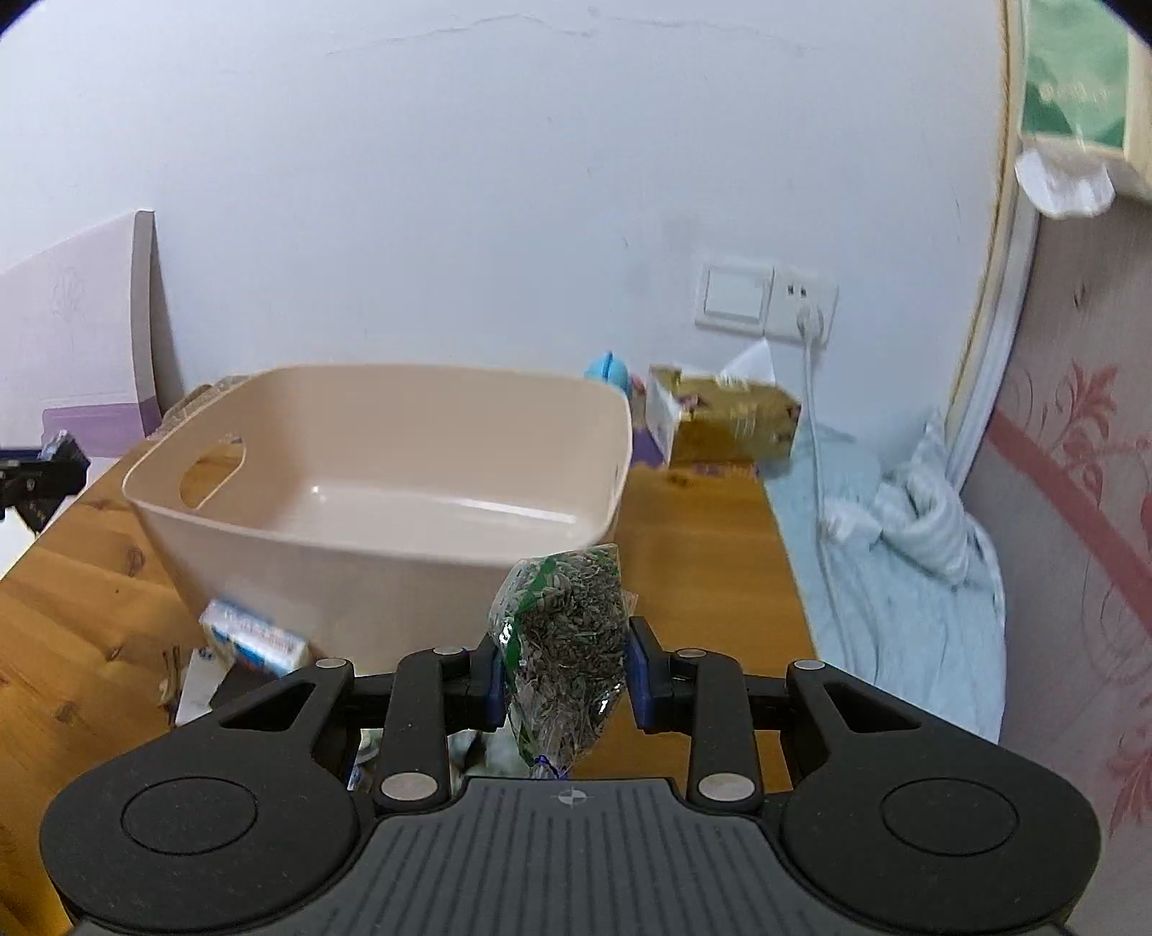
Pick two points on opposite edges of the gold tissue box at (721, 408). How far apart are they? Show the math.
Real span ≈ 8.4 cm
Edge pixels: (712, 462), (727, 378)
Span in pixels = √((727 - 712)² + (462 - 378)²) = 85 px
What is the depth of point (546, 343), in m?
0.645
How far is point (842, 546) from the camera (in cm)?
49.7
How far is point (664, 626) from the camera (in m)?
0.344
